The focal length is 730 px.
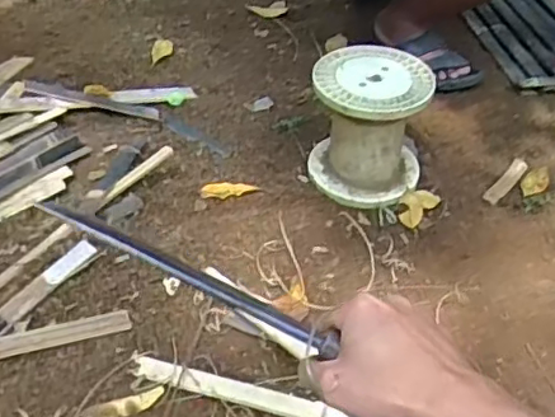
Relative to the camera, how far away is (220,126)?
1.434 m

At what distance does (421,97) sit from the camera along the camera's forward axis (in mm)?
1196

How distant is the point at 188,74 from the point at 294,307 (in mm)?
696

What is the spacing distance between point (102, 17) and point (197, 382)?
1122mm

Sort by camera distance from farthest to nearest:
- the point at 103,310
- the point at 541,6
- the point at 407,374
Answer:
the point at 541,6 → the point at 103,310 → the point at 407,374

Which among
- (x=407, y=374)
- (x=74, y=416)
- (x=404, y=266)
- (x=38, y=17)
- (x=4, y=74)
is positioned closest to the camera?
(x=407, y=374)

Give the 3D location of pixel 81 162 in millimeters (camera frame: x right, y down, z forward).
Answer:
(-319, -76, 1210)

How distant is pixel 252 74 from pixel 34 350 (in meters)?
0.873

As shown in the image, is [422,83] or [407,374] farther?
[422,83]

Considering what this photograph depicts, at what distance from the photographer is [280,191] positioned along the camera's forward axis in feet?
4.253

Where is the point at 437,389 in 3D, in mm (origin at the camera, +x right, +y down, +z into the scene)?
(93, 105, 420)

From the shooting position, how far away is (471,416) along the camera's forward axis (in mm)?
404

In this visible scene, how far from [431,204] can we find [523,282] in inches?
8.57

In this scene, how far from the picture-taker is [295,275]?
3.681 ft

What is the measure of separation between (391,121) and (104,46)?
73.7 cm

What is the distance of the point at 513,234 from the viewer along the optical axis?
123.2 centimetres

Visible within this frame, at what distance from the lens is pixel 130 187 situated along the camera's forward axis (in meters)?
1.159

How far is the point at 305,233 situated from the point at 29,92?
540 millimetres

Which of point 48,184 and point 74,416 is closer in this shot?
point 74,416

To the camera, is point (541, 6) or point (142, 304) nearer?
point (142, 304)

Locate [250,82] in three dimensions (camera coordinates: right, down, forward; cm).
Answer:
(-5.8, -27.7, 160.6)

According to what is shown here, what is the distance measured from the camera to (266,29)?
1829 millimetres

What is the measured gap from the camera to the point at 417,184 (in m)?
1.328
